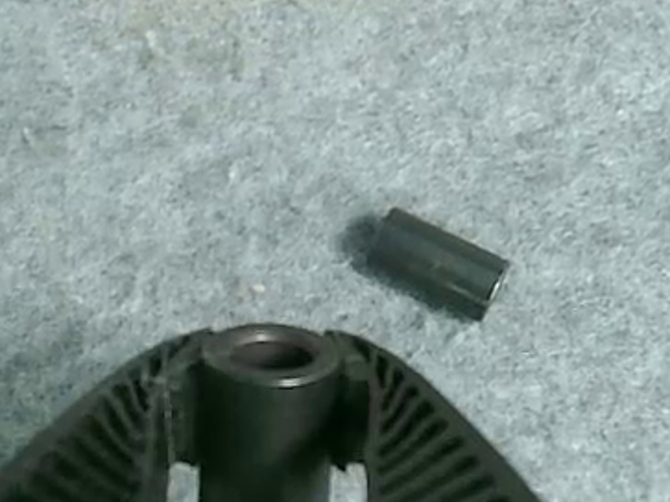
Would the spot at pixel 403,410 be more than 8.5cm from the camera in this shot?
=> yes
What is the distance between the camera and the spot at pixel 669,480? (Unit: centimetres) Roughly is fine. Just the number.
=> 20
Which is farther out, the spot at pixel 342,87 or the spot at pixel 285,460?
=> spot at pixel 342,87
